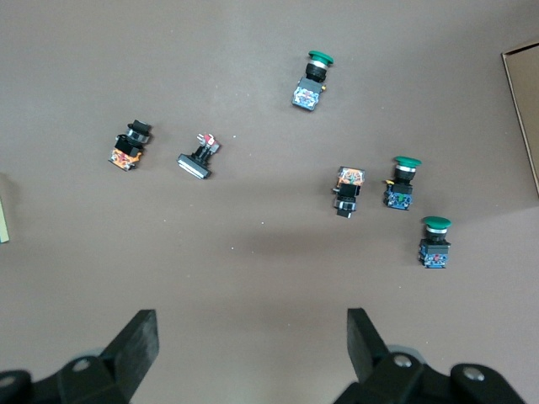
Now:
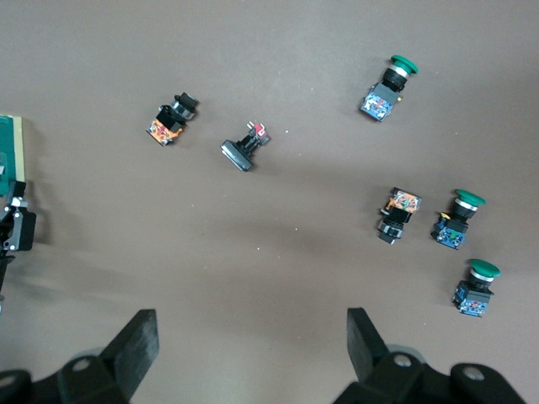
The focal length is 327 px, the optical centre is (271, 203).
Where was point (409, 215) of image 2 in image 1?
[358, 187]
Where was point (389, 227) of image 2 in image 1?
[343, 203]
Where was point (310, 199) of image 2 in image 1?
[268, 192]
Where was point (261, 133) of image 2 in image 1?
[211, 142]
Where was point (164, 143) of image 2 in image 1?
[127, 168]
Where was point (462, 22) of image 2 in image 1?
[362, 13]
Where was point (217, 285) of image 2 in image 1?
[202, 291]
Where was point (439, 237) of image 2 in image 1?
[389, 203]
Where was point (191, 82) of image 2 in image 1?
[141, 110]
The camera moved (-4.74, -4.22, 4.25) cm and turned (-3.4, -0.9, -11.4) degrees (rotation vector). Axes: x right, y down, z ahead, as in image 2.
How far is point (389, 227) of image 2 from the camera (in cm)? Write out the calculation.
Match in image 1: (343, 203)
Lens distortion: small
With the camera's turn undone = (343, 203) rotated by (3.4, 0.9, 11.4) degrees = (349, 198)
Disparity in x = 349 − 389 = -40 px
Pixels from centre = 349 − 271 = 78 px
Depth = (focal length × move right − pixels from centre × move ahead) ÷ disparity = (327 × (-4.74) − 78 × 4.25) ÷ (-40) = (-1549.98 − 331.5) ÷ (-40) = -1881.48 ÷ (-40) = 47.0 cm
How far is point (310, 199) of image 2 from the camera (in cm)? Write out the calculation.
Match in image 1: (268, 192)
Lens distortion: small
With the camera's turn undone = (268, 192) rotated by (3.4, 0.9, 11.4) degrees = (277, 173)
Disparity in x = 277 − 310 = -33 px
Pixels from centre = 277 − 271 = 6 px
Depth = (focal length × move right − pixels from centre × move ahead) ÷ disparity = (327 × (-4.74) − 6 × 4.25) ÷ (-33) = (-1549.98 − 25.5) ÷ (-33) = -1575.48 ÷ (-33) = 47.7 cm
